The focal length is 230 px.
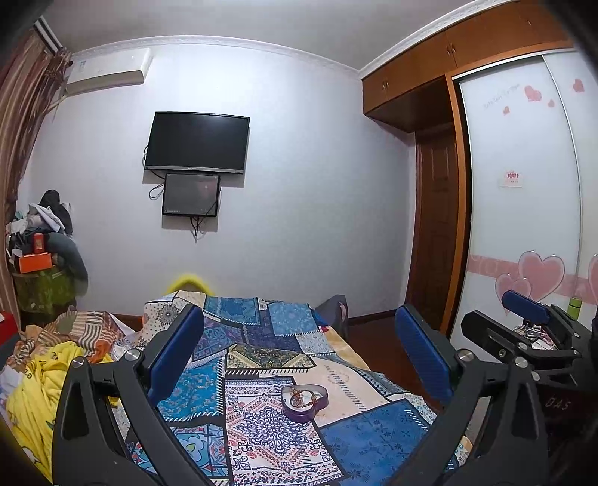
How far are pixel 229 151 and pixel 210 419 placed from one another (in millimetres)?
1522

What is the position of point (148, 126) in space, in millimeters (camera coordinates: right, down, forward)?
(-1102, -835, 1257)

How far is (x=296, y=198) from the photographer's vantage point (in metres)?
1.742

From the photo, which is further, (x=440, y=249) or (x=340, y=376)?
(x=440, y=249)

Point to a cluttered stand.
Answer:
[42,291]

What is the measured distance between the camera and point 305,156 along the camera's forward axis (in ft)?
5.690

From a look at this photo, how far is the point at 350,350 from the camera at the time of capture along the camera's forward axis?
31.99 inches

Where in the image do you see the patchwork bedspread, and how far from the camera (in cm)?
[261, 359], 54.8 cm

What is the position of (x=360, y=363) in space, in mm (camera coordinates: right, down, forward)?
(223, 443, 730)

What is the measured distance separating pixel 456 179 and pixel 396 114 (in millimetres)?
808

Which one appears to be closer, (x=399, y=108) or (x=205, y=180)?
(x=205, y=180)

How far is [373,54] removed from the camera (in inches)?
58.26

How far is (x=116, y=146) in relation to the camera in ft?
3.861

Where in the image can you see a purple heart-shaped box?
[304, 402]

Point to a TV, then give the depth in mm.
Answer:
(197, 142), 1359 mm

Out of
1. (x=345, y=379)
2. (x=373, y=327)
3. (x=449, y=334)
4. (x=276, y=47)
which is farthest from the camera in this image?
(x=373, y=327)

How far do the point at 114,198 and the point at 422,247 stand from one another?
268.0 cm

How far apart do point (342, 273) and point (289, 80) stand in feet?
5.731

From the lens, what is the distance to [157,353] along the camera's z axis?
0.239 feet

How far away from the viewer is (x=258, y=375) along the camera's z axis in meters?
0.490

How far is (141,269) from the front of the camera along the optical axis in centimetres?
135.8
